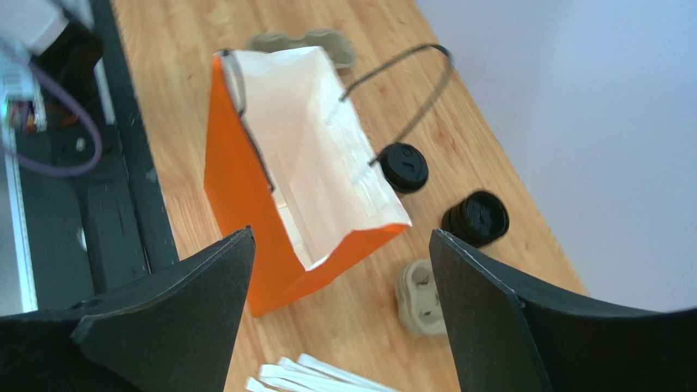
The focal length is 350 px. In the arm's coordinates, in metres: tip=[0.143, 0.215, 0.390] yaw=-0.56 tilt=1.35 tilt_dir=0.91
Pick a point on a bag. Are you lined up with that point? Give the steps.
Bag: at (294, 196)
Spot straight below the gripper: (235, 322)
Gap right in the image ≈ 0.057 m
Gap up in the image ≈ 0.171 m
Image right, in the arm's axes = (cos(yaw), sin(yaw)) = (cos(-0.56), sin(-0.56)) = (0.847, -0.531)
Image up, in the arm's axes = (-sin(yaw), cos(yaw)) = (0.531, 0.847)
Move = gap right × image right + gap up × image up = 0.057 × (0.847, -0.531) + 0.171 × (0.531, 0.847) = (0.139, 0.115) m
Target = tip + move = (0.143, 0.215) + (0.139, 0.115) = (0.282, 0.330) m
Distance to move = √(0.139² + 0.115²) = 0.180 m
Lined up (within 0.02 m)? 0.180 ≥ 0.02, so no
